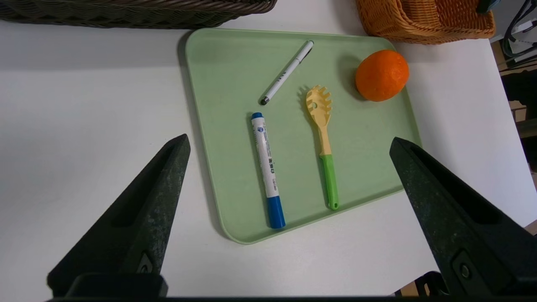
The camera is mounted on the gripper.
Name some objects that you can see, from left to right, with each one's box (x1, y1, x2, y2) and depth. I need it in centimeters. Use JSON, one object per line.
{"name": "green tray", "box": [186, 29, 420, 244], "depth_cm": 35.0}
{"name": "blue marker", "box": [251, 112, 285, 229], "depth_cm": 32.6}
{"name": "white pen", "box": [261, 40, 314, 105], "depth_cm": 40.2}
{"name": "green pasta spoon", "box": [306, 85, 339, 211], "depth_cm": 38.7}
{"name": "orange fruit", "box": [355, 50, 409, 102], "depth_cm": 38.9}
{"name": "brown wicker basket", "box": [356, 0, 495, 44], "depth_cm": 55.9}

